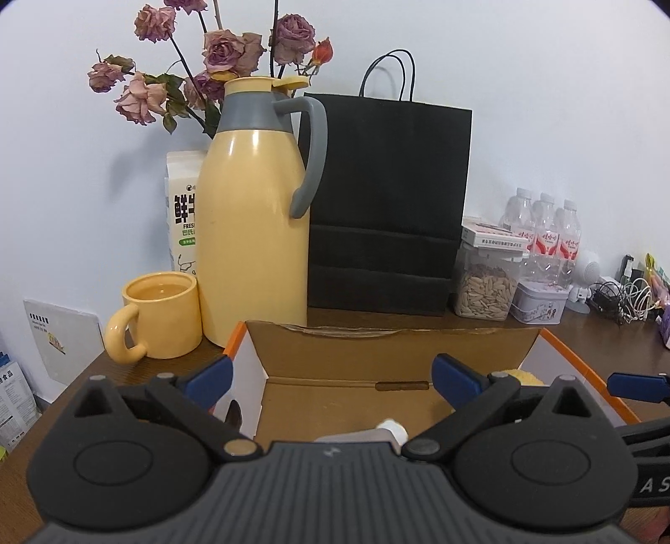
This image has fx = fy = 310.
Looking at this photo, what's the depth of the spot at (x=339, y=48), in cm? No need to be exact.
~45 cm

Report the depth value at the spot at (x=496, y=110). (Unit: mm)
~474 mm

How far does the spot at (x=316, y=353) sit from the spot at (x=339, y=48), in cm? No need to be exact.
~51 cm

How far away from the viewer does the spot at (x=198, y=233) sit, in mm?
~330 mm

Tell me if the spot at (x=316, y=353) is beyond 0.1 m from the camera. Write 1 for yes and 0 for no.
1

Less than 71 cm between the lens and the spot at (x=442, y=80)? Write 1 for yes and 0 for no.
1

